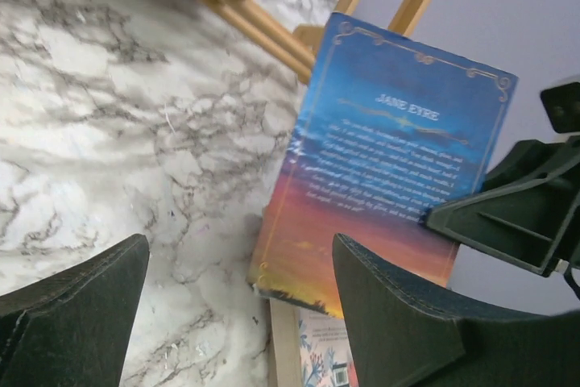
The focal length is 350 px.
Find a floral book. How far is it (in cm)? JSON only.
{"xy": [405, 104], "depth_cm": 25.0}
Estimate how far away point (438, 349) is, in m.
0.065
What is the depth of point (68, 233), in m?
0.253
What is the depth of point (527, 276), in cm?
64.0
